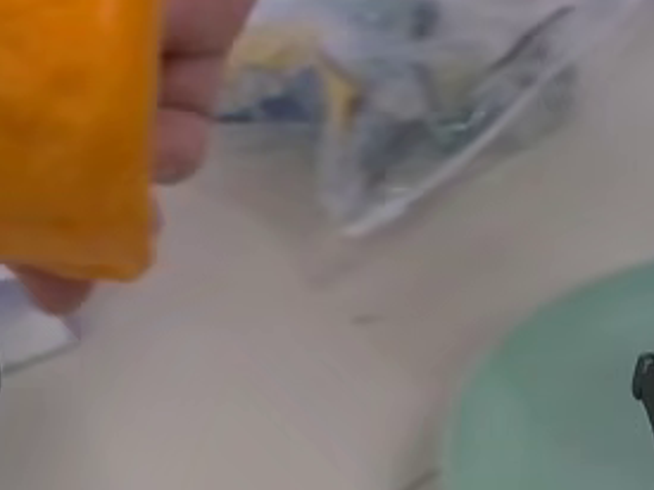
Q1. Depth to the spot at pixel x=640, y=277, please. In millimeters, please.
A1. approx. 350 mm

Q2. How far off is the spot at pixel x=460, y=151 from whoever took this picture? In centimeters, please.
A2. approx. 44.6 cm

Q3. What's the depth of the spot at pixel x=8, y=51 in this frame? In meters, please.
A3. approx. 0.116 m

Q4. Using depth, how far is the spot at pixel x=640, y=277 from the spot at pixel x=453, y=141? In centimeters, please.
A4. approx. 13.0 cm

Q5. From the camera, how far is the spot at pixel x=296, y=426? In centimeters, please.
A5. approx. 34.7 cm

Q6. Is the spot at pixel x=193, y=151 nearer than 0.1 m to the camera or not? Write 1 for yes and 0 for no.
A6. 0

